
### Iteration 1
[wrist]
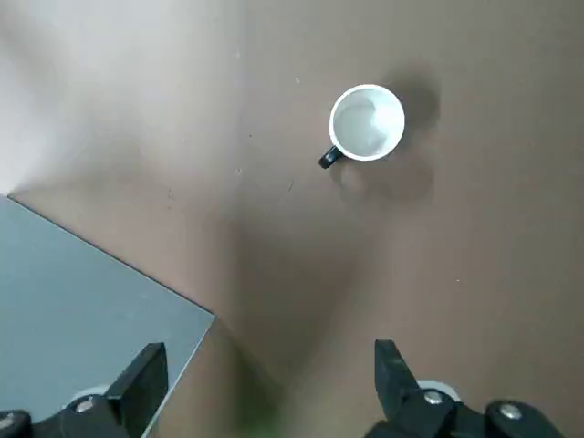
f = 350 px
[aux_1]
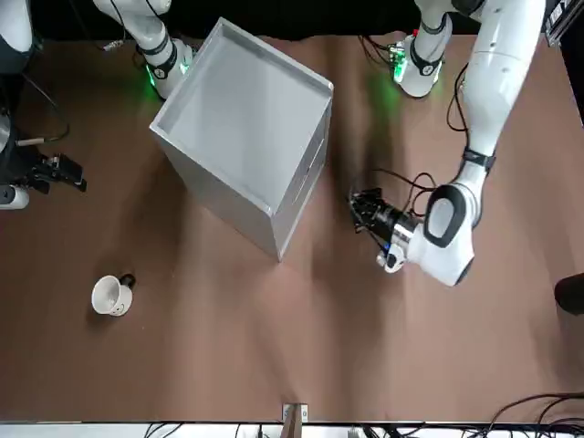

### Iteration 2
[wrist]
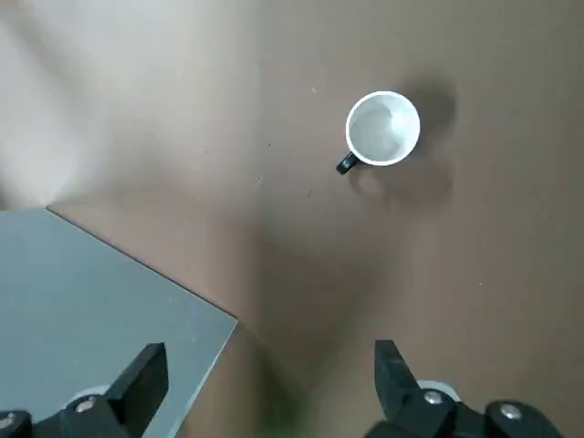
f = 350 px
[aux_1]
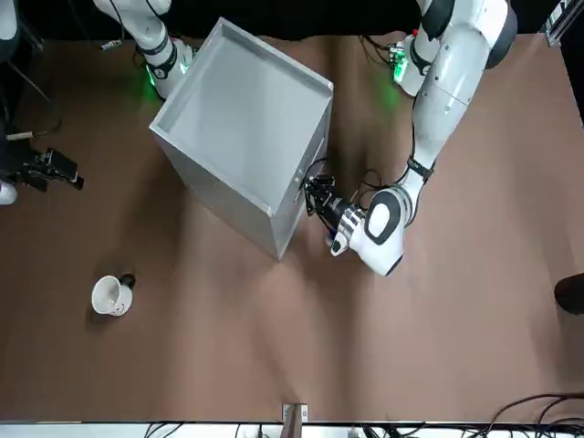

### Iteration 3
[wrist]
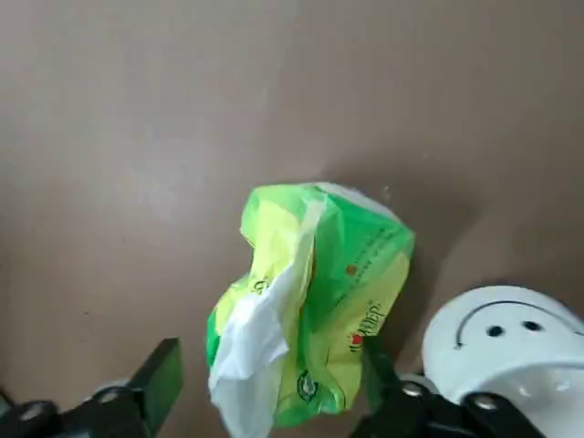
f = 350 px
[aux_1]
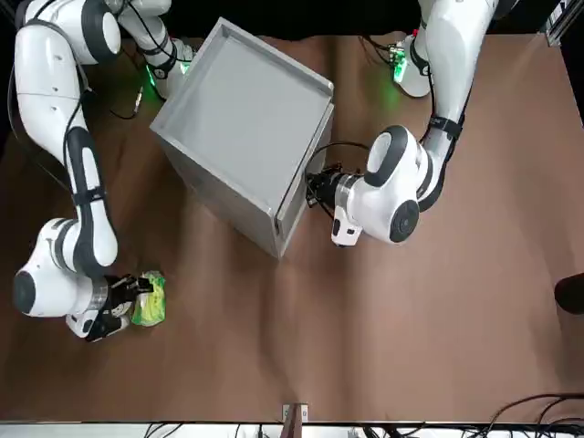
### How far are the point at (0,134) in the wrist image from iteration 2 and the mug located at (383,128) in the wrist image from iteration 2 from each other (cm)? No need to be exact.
roughly 65 cm

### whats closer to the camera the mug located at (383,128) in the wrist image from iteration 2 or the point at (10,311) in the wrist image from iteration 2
It looks like the point at (10,311) in the wrist image from iteration 2 is nearer.

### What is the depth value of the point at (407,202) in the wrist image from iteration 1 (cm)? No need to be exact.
Roughly 55 cm from the viewpoint.

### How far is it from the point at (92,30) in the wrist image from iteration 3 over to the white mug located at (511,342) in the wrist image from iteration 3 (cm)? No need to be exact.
approx 31 cm

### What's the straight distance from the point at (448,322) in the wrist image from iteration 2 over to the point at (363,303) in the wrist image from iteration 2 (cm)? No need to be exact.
Close to 14 cm.

